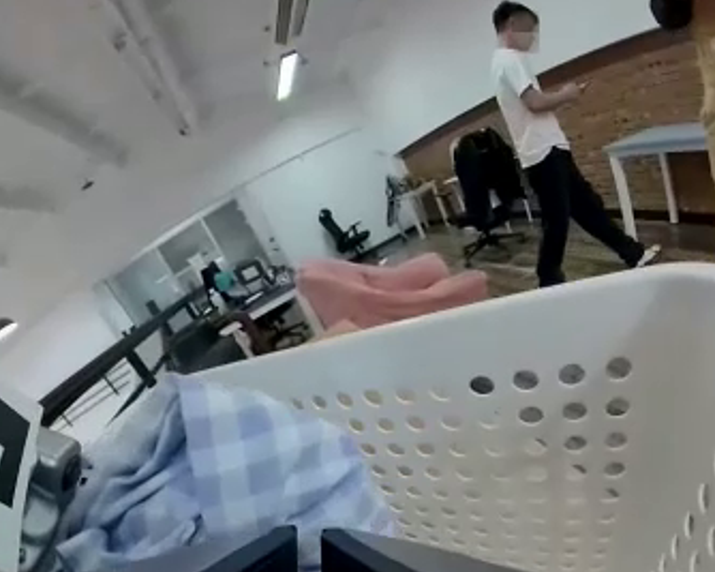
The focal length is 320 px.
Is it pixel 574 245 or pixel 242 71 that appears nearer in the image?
pixel 574 245

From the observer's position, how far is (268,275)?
2.08m

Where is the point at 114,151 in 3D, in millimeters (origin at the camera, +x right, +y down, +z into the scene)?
(-3437, -2205, 4028)

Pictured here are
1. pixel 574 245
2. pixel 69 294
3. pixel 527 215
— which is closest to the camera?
pixel 574 245

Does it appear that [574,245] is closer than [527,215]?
Yes

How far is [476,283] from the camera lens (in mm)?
1222

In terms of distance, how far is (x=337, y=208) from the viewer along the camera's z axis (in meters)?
5.57

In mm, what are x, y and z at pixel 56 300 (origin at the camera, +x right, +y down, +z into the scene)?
(-5033, -39, 4169)

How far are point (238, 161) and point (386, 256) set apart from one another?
2.79 metres

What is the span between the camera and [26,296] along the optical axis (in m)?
3.97

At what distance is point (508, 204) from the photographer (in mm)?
2883

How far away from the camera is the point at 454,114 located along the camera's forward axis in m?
4.03

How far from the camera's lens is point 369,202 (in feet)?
18.67

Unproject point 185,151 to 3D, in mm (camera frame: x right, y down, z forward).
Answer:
(-2618, -2266, 4734)

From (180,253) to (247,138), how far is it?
214.9cm

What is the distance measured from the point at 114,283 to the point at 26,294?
1.71 m

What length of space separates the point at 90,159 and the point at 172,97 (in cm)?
151.3

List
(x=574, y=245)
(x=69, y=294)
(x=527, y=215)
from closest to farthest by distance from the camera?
(x=574, y=245), (x=527, y=215), (x=69, y=294)

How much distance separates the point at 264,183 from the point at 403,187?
7.350 feet

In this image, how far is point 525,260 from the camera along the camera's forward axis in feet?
8.80

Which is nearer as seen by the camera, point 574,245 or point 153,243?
point 574,245

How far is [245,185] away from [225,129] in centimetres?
96.3

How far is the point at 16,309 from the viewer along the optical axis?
3.89 m
